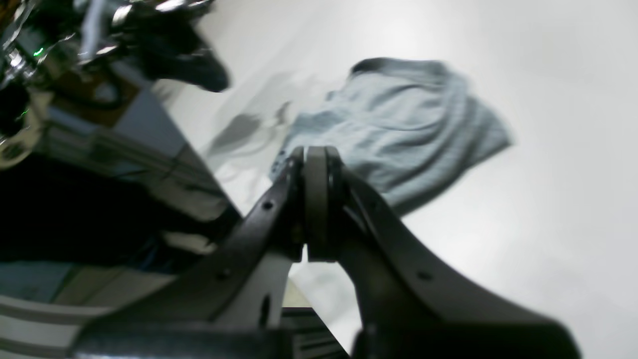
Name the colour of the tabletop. White
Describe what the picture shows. A black gripper points towards a crumpled grey-blue cloth on a white table, with another dark robotic arm or gripper at the upper left and a cluttered, blurry background beyond the table's edge.
How far does the camera sit from the spot at pixel (366, 69)? 37.4 centimetres.
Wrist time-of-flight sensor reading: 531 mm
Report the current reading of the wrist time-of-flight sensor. 531 mm
Less than 14 centimetres between the lens and the spot at (398, 130)? Write 1 for yes and 0 for no. 0
Distance of the spot at pixel (489, 128) from the lens? 29.2 centimetres.
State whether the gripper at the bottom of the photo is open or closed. The gripper looks closed, with its fingers together.
